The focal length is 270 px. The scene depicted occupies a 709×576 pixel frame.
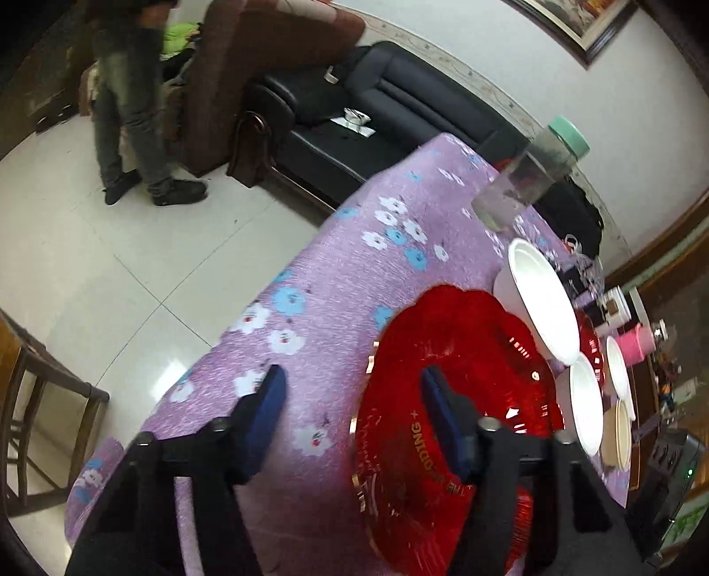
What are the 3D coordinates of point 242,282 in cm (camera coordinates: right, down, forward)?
(-42.1, -6.4, 97.2)

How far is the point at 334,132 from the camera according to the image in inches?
39.69

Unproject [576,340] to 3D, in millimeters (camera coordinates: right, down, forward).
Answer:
(265, 49, 242)

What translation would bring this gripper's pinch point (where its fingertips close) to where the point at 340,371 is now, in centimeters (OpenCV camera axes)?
(-0.7, 0.6, 1.9)

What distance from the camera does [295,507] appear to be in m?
0.10

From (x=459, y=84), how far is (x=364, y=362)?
1627mm

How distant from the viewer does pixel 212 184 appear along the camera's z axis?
1.11 metres

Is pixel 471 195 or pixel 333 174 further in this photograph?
pixel 333 174

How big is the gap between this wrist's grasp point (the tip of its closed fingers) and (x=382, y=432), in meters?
0.04

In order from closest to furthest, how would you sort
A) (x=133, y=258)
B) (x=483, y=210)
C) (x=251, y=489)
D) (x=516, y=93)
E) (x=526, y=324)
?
(x=251, y=489) → (x=526, y=324) → (x=483, y=210) → (x=133, y=258) → (x=516, y=93)

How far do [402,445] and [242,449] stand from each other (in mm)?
88

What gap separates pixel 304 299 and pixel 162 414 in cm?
10.7

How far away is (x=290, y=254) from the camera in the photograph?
3.691 feet

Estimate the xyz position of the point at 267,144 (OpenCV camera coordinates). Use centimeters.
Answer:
(-36.9, -66.4, 99.4)

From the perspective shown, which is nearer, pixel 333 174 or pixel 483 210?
pixel 483 210

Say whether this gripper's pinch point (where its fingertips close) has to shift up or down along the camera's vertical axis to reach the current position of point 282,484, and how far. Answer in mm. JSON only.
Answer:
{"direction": "down", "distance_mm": 55}

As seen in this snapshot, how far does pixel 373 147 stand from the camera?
3.549ft

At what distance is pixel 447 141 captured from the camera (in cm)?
48.6

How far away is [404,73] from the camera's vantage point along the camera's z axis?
3.379 feet

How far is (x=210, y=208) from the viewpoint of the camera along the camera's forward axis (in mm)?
1053

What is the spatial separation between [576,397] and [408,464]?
305 millimetres

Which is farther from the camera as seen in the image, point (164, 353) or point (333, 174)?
point (333, 174)

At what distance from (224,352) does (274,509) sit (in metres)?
0.09

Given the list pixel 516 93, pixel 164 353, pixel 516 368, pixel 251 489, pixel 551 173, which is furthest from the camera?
pixel 516 93

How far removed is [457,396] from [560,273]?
501 millimetres

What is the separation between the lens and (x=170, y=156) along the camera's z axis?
1017mm

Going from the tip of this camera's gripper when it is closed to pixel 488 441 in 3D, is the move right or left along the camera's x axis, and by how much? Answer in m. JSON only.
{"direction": "right", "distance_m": 0.040}
